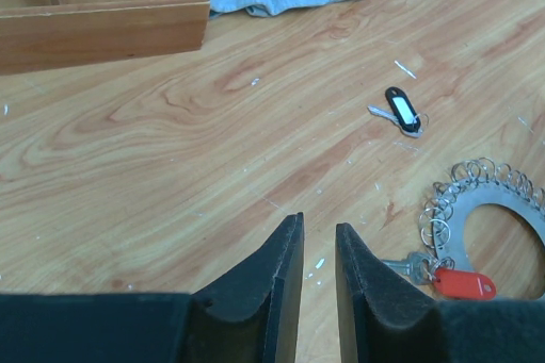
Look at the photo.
Input: Suppose a hand presses on the camera-view right side of the key at [413, 267] and shoves it sideways; will the key at [413, 267] go toward the gripper or away from the gripper?
Output: toward the gripper
Input: Stitching this image onto the left end of a panorama, would the red tag at [455, 283] sit nearer the stitch line than the far edge?
Output: yes
